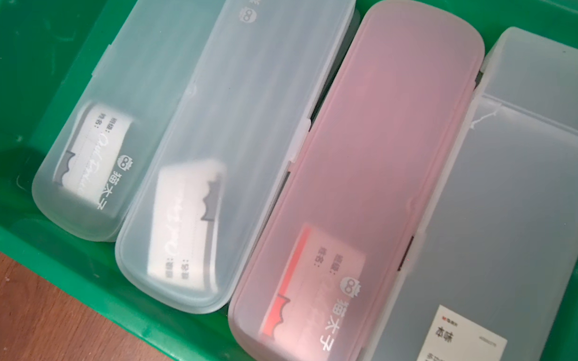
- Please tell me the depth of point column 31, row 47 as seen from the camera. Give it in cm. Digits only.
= 23.3
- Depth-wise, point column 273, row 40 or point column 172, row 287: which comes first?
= point column 172, row 287
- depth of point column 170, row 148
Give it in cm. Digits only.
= 19.4
